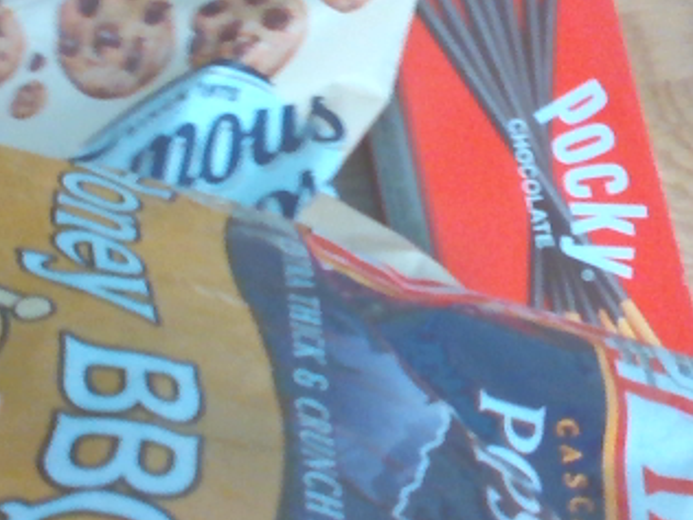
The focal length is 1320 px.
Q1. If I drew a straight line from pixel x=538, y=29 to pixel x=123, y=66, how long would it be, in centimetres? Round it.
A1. 11 cm

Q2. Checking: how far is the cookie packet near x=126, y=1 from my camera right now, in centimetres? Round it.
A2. 30 cm

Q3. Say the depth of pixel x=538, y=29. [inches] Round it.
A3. 13 in

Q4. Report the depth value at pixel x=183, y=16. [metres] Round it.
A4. 0.30 m

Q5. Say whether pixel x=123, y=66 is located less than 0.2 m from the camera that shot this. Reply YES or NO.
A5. NO

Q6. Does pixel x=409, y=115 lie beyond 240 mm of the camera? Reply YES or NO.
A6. YES

